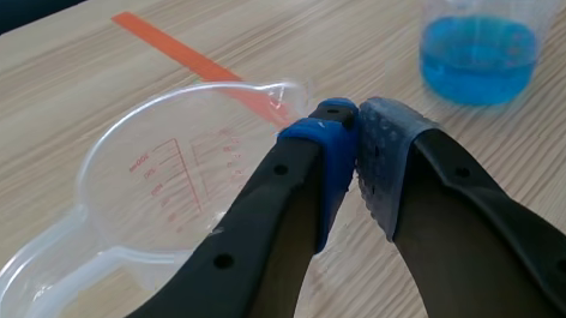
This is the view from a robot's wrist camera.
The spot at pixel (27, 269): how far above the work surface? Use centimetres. 8.0 cm.
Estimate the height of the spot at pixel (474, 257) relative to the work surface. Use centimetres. 13.9 cm.
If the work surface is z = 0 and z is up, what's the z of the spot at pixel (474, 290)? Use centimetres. 13.4 cm.
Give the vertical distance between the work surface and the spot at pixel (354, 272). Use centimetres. 0.0 cm.
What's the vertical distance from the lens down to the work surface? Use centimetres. 20.8 cm.
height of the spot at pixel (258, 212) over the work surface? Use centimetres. 14.8 cm.
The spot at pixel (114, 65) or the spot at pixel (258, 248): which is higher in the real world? The spot at pixel (258, 248).
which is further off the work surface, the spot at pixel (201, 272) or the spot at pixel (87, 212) The spot at pixel (201, 272).
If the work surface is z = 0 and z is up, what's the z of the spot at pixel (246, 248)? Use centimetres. 15.0 cm.
